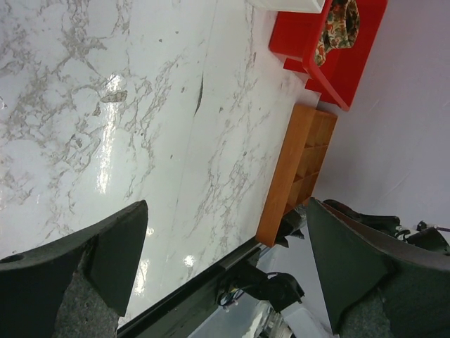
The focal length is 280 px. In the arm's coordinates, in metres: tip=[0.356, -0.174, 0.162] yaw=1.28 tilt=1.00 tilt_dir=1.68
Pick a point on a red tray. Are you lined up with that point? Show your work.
Red tray: at (297, 31)
Spot straight below the gripper: (74, 138)
Offset right in the picture ≈ 0.324 m
Offset up in the picture ≈ 0.058 m
Picture right, in the arm's axes = (cos(yaw), sin(yaw)) = (cos(1.28), sin(1.28)) = (0.287, 0.958)
Picture up, in the arm's axes = (-sin(yaw), cos(yaw)) = (-0.958, 0.287)
Move = offset right × picture right + offset up × picture up = 0.324 × (0.287, 0.958) + 0.058 × (-0.958, 0.287) = (0.037, 0.327) m
New position = tip + move = (0.356, -0.174) + (0.037, 0.327) = (0.393, 0.153) m
Distance to move = √(0.037² + 0.327²) = 0.329 m
Lined up (within 0.02 m)? 0.329 ≥ 0.02, so no
